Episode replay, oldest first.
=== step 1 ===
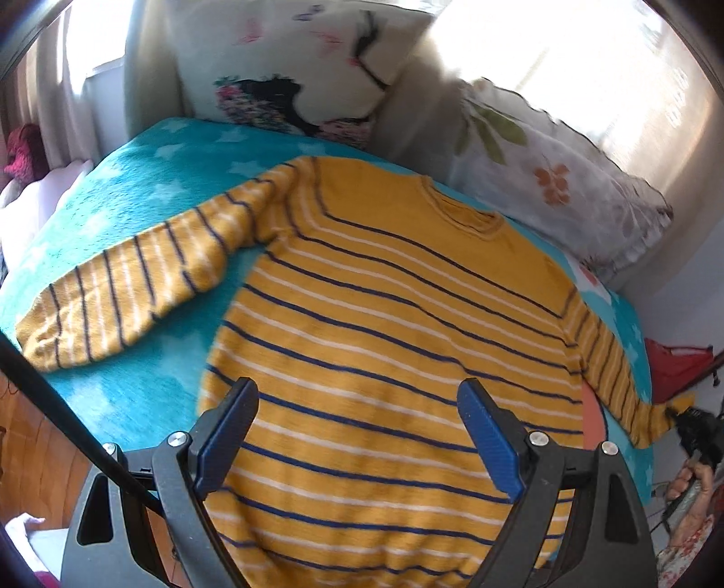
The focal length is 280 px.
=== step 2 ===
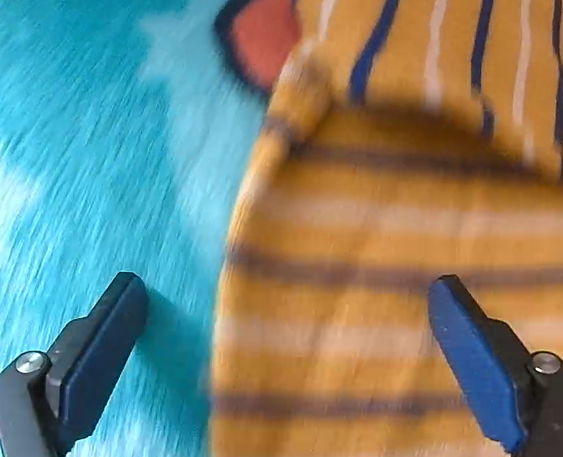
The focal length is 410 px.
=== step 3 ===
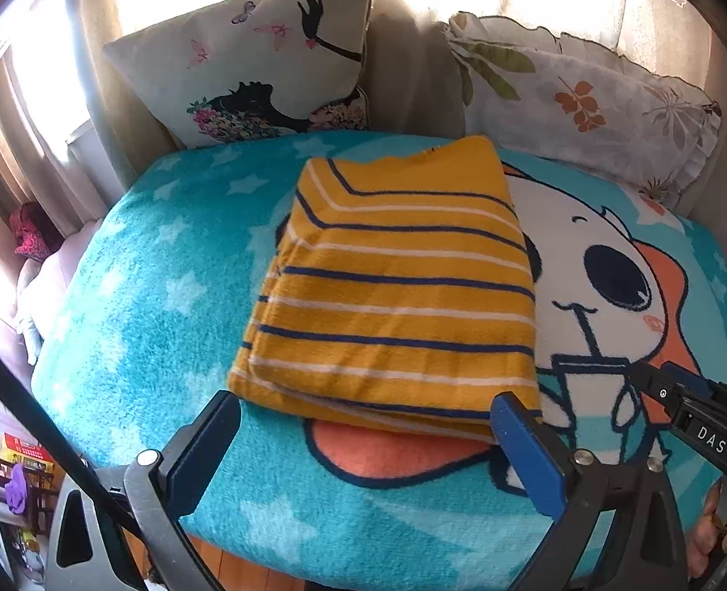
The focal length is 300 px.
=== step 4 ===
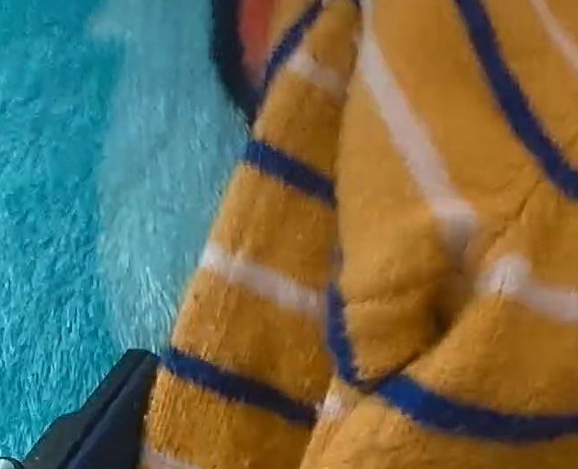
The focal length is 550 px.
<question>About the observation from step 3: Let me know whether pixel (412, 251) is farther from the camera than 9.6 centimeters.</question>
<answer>Yes.</answer>
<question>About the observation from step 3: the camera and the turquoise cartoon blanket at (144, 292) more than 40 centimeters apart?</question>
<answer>No.</answer>
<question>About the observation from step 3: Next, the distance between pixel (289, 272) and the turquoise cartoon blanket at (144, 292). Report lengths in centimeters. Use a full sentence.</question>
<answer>distance from pixel (289, 272) to the turquoise cartoon blanket at (144, 292) is roughly 21.5 centimeters</answer>
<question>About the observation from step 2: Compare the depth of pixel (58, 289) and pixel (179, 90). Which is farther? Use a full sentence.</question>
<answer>Of the two, pixel (58, 289) and pixel (179, 90), the farther is pixel (179, 90).</answer>
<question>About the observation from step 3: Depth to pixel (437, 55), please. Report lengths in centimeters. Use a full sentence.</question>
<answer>Pixel (437, 55) appears at a camera distance of 30.1 centimeters.</answer>
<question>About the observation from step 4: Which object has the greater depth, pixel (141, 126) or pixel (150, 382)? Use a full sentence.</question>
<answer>Between pixel (141, 126) and pixel (150, 382), the one lying at greater depth is pixel (141, 126).</answer>
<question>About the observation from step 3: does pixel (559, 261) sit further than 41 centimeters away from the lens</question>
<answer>No.</answer>
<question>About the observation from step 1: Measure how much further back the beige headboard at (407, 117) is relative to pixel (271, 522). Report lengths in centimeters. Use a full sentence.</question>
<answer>The range offset of the beige headboard at (407, 117) beyond pixel (271, 522) is 24.3 centimeters.</answer>
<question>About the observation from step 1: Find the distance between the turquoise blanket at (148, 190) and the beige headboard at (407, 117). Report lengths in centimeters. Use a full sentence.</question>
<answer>Measured point to point, the turquoise blanket at (148, 190) and the beige headboard at (407, 117) are 41.4 centimeters apart.</answer>
